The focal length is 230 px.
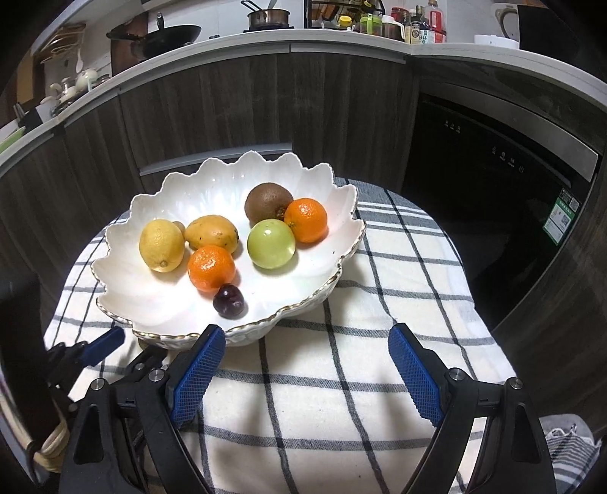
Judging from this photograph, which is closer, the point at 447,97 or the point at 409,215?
the point at 409,215

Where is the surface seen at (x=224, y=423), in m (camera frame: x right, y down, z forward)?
(-0.061, 0.124, 0.138)

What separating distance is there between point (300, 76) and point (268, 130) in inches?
8.17

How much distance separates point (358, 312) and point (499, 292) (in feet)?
1.315

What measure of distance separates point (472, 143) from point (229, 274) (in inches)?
22.18

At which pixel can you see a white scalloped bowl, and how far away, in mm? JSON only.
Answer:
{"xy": [125, 300], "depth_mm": 168}

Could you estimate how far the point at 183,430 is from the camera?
128mm

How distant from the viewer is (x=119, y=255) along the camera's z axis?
20.3 centimetres

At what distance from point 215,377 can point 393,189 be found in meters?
0.885

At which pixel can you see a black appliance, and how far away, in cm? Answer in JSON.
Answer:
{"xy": [493, 182], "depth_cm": 35.2}

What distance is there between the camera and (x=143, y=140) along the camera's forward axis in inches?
23.71

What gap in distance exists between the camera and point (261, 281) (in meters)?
0.229

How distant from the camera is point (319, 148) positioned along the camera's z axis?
723 millimetres

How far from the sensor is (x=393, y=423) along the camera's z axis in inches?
5.30

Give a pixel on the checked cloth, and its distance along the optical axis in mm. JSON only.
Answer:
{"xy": [379, 304], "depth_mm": 214}

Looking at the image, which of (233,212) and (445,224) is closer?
(233,212)

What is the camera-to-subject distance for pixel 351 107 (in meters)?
0.622

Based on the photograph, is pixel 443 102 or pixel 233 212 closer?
pixel 233 212

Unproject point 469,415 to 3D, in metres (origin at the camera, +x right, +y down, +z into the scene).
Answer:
(0.050, 0.047, 0.046)

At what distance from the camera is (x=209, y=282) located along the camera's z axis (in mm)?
197
